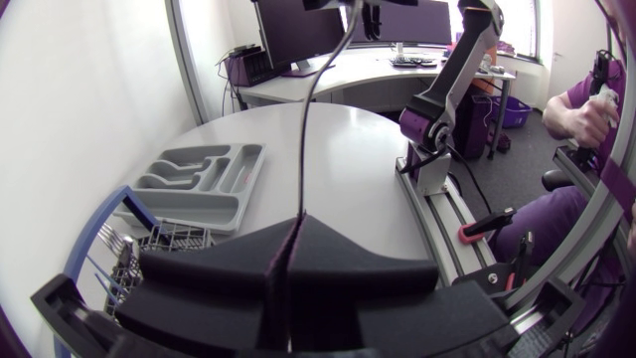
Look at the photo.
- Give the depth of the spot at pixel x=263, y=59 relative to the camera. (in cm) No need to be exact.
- 127 centimeters or so.
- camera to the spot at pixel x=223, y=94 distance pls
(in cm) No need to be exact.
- Roughly 159 centimeters from the viewpoint.
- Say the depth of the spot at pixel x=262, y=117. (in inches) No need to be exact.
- That's 32 inches.
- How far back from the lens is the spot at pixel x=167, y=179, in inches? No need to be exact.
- Approximately 22 inches.
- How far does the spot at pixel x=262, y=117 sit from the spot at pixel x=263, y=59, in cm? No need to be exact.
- Roughly 66 centimeters in a straight line.
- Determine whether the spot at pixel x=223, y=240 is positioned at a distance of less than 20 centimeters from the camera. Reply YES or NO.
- NO.
